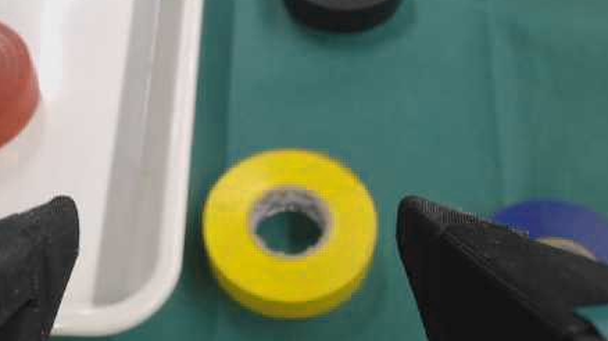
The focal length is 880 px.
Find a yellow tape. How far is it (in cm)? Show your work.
Position in the image: (310, 283)
Endpoints: (204, 234), (376, 234)
Span in pixels = 376 − 204 = 172 px
True span ≈ 7.4 cm
Depth = focal length × true span ÷ span in pixels = 880 × 7.4 ÷ 172 = 37.9 cm
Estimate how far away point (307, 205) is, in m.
0.395
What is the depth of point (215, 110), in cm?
43.7
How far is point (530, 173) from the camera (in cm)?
41.2
